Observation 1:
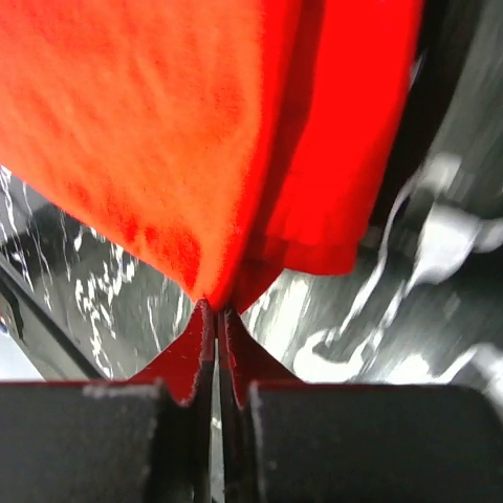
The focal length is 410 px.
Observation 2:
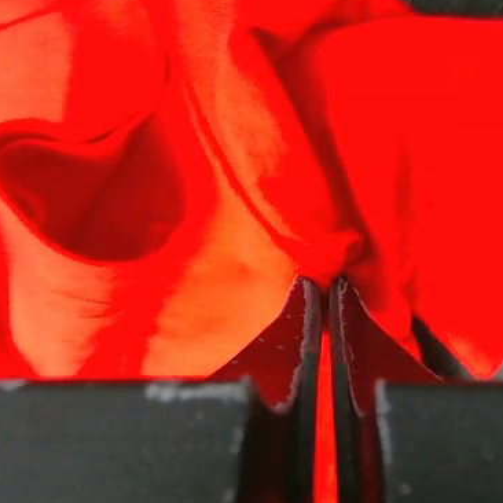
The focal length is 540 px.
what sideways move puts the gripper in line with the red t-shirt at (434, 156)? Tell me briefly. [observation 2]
Should be 1.1in right.
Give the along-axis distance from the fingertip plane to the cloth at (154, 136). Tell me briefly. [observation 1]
Roughly 2.0in ahead of the tips.
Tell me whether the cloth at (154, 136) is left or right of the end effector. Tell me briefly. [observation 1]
I'd say left.
